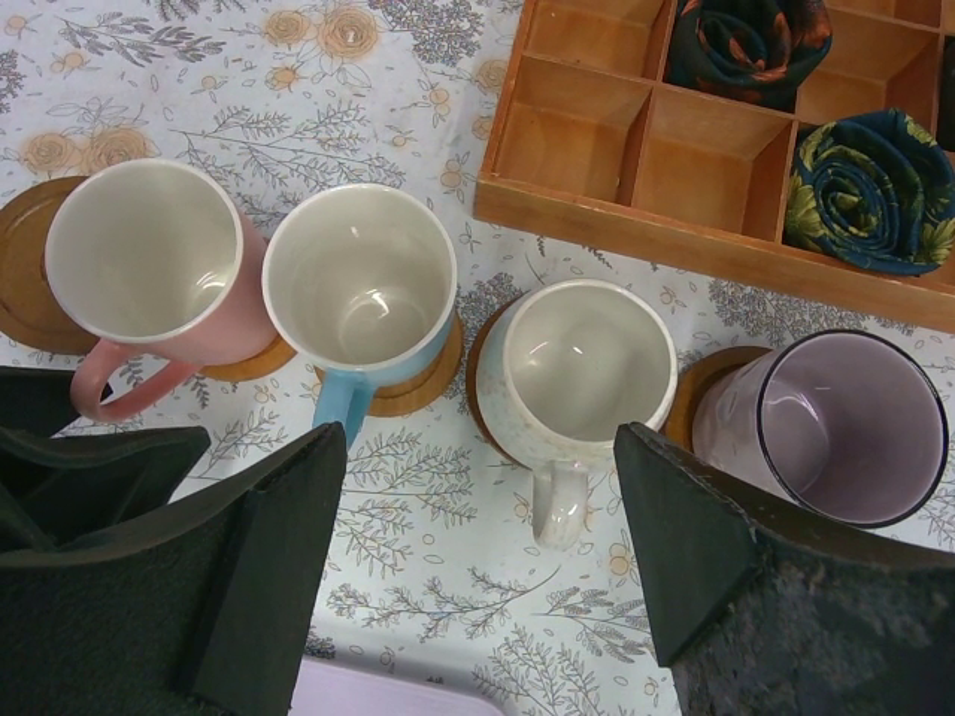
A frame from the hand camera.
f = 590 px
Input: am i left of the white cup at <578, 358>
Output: Yep.
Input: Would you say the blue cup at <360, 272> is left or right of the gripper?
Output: Left.
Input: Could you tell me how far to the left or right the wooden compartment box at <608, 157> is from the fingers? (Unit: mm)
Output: 81mm right.
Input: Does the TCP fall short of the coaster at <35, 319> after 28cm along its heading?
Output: Nope.
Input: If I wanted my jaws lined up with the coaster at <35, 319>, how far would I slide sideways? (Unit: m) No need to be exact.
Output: 0.26m left.
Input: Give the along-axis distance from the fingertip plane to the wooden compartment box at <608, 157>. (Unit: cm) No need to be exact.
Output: Approx. 26cm.
